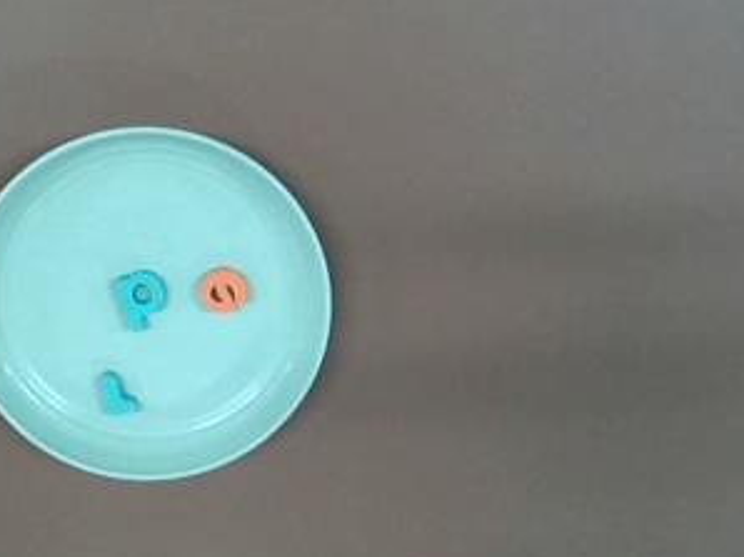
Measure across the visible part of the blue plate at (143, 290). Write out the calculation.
True span ~ 19.7 cm
Edge pixels: (146, 128), (146, 478)
Span in the image = 478 - 128 = 350 px
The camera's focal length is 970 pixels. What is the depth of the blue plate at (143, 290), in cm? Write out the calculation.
Distance = focal length * true span / span in the image = 970 * 19.7 / 350 = 54.6 cm
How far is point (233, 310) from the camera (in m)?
0.54
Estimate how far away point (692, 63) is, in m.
0.52
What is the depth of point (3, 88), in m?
0.51
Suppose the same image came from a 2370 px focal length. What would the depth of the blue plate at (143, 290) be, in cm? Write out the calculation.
Distance = focal length * true span / span in the image = 2370 * 19.7 / 350 = 133.4 cm
